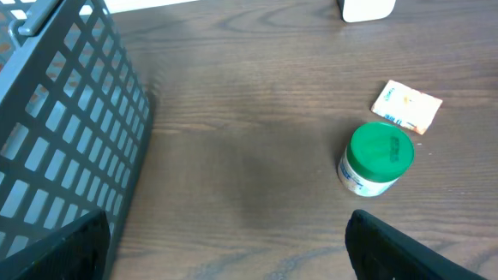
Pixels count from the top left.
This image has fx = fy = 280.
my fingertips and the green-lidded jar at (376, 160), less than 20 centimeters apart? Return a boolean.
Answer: False
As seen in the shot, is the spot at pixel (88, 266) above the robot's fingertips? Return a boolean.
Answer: False
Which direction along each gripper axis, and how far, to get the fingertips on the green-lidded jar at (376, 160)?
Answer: Right 16.5 centimeters, down 9.5 centimeters and forward 18.5 centimeters
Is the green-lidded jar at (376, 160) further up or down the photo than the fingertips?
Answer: Up
